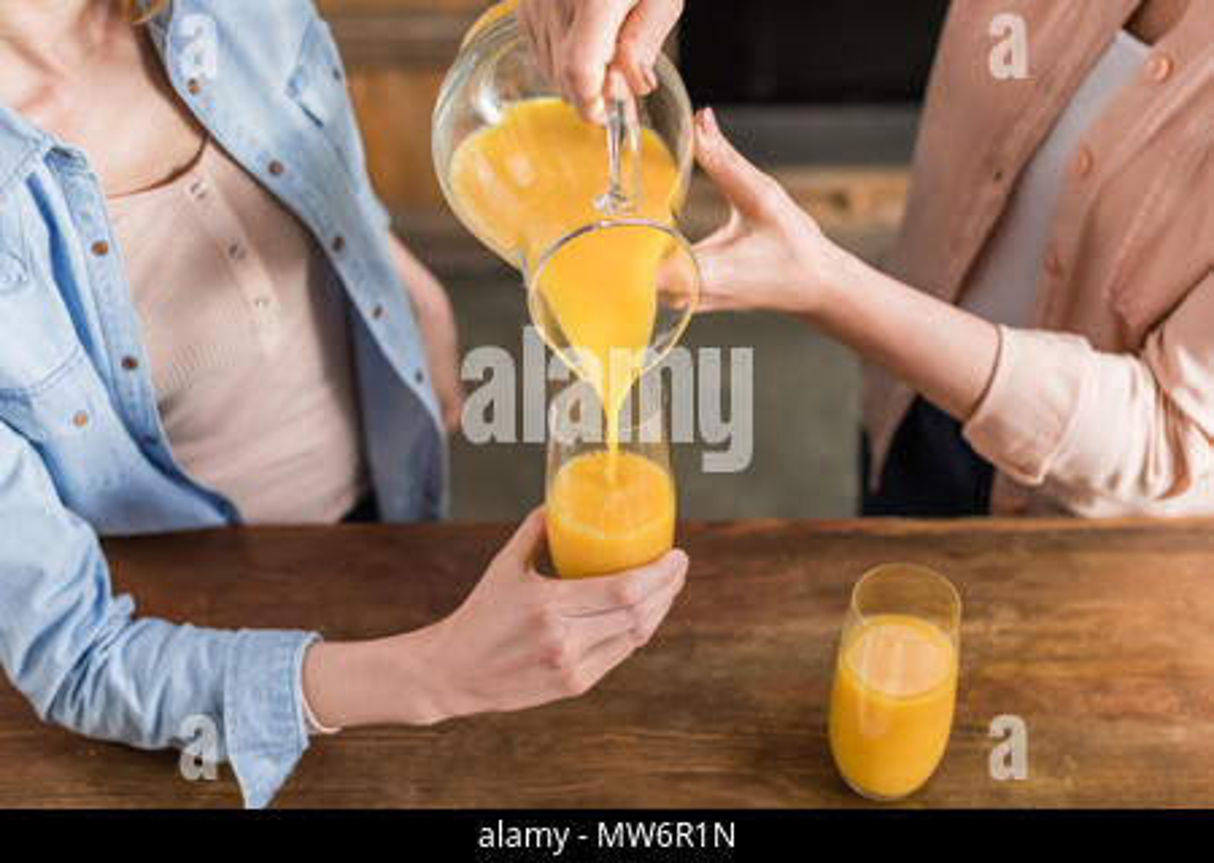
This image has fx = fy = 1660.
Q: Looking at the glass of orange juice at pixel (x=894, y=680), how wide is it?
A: 0.067 m.
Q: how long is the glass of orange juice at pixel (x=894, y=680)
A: 0.130 m.
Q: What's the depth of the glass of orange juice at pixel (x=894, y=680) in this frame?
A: 0.914 m.
